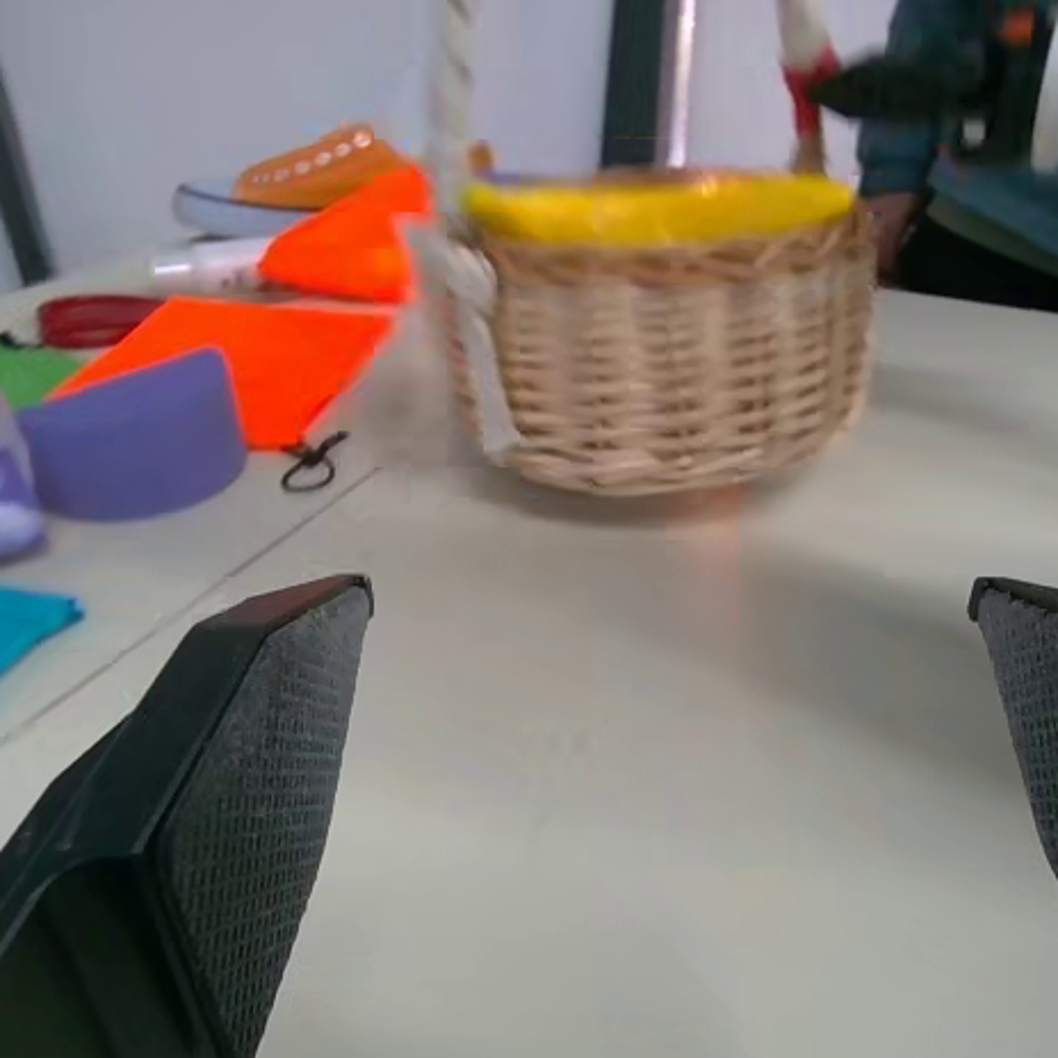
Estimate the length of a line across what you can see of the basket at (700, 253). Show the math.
Actual size: about 18.4 cm
Edge pixels: (428, 239), (875, 262)
Size in the image = sqrt((875 - 428)^2 + (262 - 239)^2) = 448 px
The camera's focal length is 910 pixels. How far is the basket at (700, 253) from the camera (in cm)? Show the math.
Distance from the camera = focal length * actual size / size in the image = 910 * 18.4 / 448 = 37.4 cm
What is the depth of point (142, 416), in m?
0.380
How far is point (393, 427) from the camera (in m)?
0.476
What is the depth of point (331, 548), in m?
0.379
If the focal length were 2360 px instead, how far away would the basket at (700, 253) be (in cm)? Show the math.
Distance from the camera = focal length * actual size / size in the image = 2360 * 18.4 / 448 = 96.9 cm
